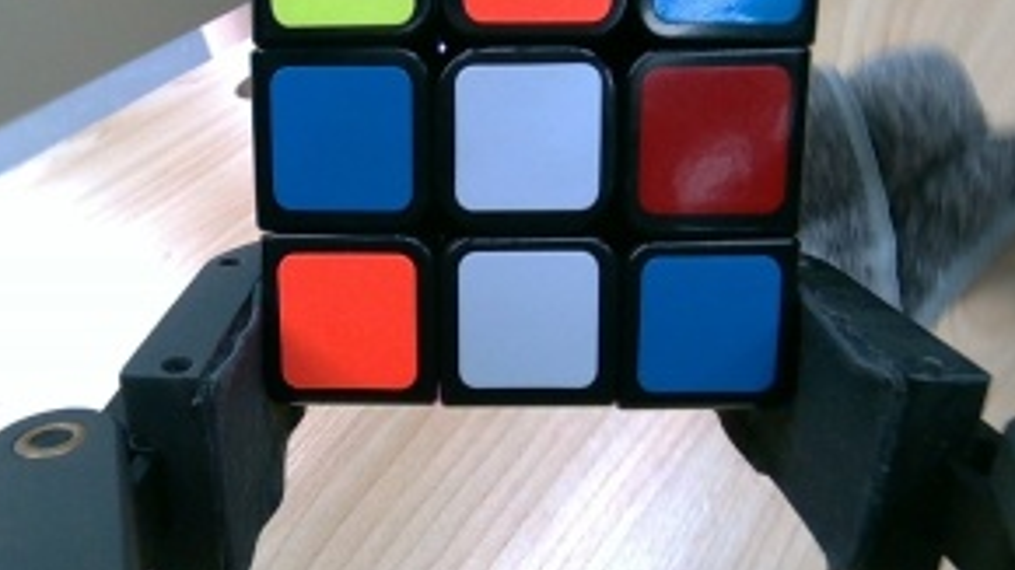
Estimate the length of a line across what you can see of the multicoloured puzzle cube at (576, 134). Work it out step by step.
Actual span ≈ 5.9 cm
Edges: (257, 134), (799, 134)
Apparent span = 799 - 257 = 542 px
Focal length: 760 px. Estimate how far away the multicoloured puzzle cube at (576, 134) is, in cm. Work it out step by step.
Distance from the camera = focal length * actual span / apparent span = 760 * 5.9 / 542 = 8.3 cm
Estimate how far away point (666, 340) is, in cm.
8.5
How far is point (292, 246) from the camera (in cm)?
8.7
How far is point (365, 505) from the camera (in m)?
0.210
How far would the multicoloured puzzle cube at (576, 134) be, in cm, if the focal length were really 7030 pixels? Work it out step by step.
Distance from the camera = focal length * actual span / apparent span = 7030 * 5.9 / 542 = 76.5 cm
